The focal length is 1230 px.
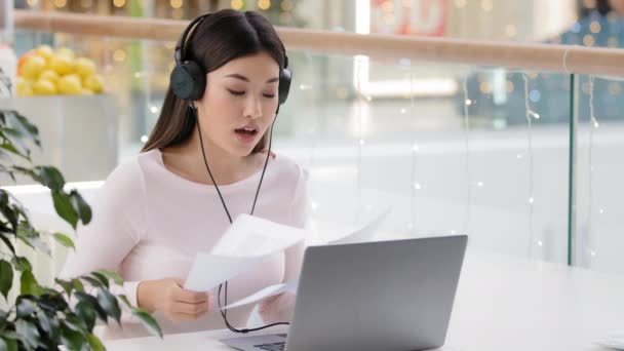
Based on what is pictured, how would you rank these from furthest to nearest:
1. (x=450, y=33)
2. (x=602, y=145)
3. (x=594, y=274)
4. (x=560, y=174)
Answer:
(x=450, y=33)
(x=560, y=174)
(x=602, y=145)
(x=594, y=274)

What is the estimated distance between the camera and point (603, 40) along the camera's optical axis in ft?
32.2

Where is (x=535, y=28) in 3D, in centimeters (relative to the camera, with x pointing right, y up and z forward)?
(200, 132, 1098)

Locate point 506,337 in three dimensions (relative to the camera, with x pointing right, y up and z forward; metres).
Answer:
(0.29, -0.25, 1.86)

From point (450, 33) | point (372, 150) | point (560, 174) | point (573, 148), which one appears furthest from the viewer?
point (450, 33)

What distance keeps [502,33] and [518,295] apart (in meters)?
8.72

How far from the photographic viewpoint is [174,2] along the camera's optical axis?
365 inches

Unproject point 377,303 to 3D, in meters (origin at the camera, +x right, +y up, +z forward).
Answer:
(0.09, -0.17, 1.67)

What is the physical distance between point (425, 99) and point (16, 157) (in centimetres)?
569

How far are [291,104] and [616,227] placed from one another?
4852 millimetres

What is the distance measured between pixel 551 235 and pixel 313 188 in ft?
6.53

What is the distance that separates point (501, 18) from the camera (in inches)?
422

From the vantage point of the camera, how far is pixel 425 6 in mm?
10445

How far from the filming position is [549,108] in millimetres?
7375

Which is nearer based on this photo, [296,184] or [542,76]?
[296,184]

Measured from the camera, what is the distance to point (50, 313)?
1109 millimetres

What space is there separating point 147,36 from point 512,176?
1402 millimetres

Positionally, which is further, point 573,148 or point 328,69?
point 328,69

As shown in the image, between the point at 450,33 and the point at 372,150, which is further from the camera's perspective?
the point at 450,33

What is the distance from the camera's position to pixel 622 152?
10.6 feet

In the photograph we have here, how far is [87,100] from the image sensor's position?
12.8ft

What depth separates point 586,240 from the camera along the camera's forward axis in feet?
10.0

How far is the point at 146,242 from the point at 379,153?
5285mm
